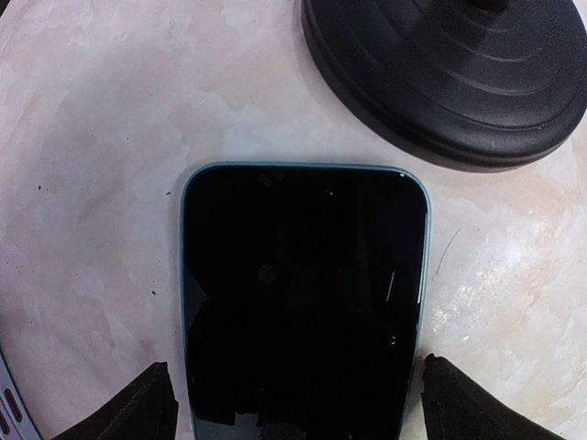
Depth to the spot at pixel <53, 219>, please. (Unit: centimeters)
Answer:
~10.5 cm.
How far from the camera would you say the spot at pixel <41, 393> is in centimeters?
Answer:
~10.9 cm.
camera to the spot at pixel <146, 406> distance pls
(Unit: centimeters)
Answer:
~7.4 cm.
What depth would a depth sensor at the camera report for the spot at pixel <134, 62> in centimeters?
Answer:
~10.1 cm.
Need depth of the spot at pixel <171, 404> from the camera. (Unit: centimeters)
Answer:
~9.1 cm.
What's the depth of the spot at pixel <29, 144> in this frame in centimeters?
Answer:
~10.6 cm.
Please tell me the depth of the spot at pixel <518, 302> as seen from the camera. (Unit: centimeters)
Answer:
~9.2 cm.
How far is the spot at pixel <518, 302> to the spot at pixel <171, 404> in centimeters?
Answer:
~12.4 cm.
